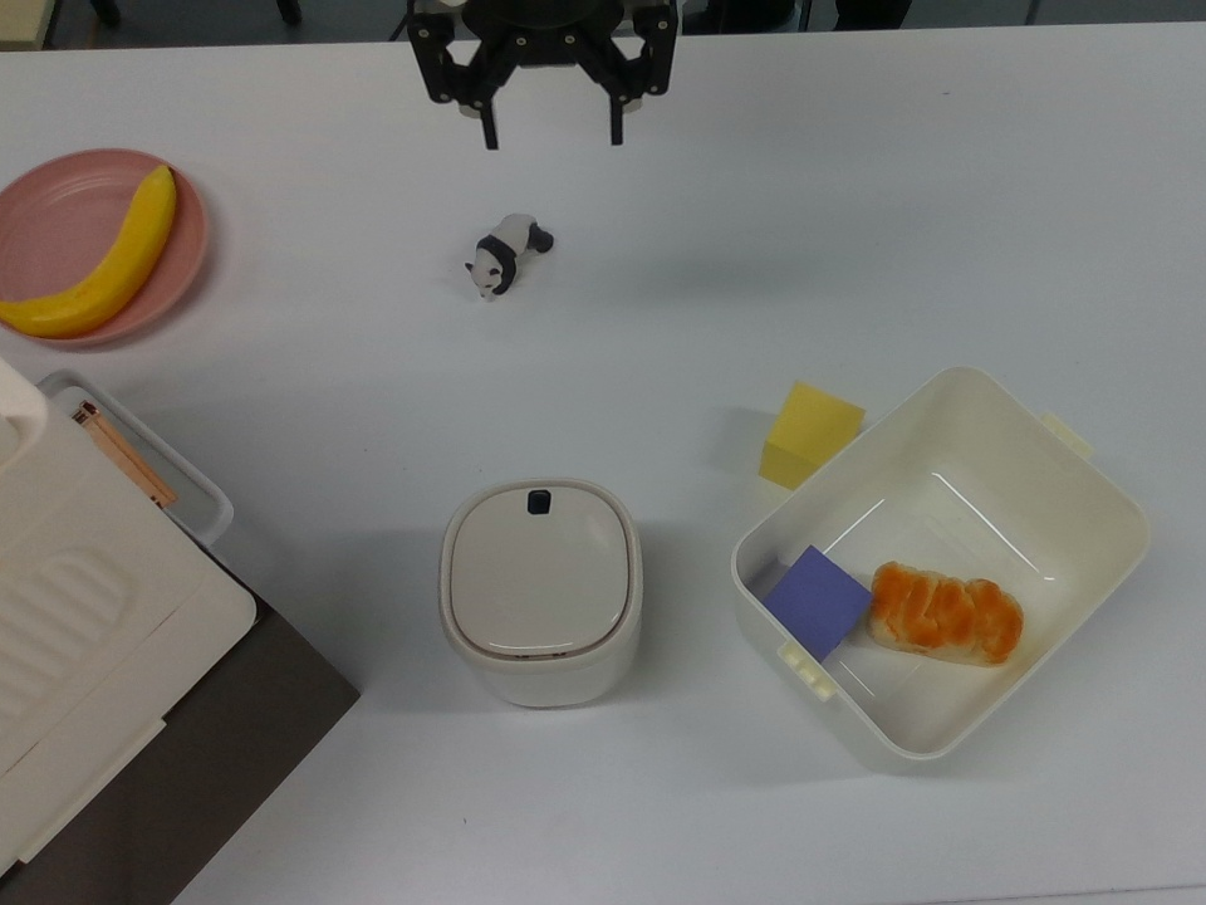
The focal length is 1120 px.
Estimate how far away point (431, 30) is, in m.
0.583
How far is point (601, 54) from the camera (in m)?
0.623
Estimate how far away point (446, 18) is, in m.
0.585
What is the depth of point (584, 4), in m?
0.552
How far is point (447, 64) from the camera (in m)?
0.629
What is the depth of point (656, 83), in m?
0.633
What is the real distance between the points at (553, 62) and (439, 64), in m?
0.061
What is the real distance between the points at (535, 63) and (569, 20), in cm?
6.1
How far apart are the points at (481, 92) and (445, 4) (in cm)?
5.5
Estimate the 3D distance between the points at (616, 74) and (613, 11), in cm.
4.4
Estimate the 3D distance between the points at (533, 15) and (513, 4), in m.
0.011
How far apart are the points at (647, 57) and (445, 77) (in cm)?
11.2
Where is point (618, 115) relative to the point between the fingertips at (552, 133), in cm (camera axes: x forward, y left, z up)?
-2.5, -4.2, 0.4
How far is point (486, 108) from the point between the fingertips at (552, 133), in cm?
5.2
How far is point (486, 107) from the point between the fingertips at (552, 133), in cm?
5.2
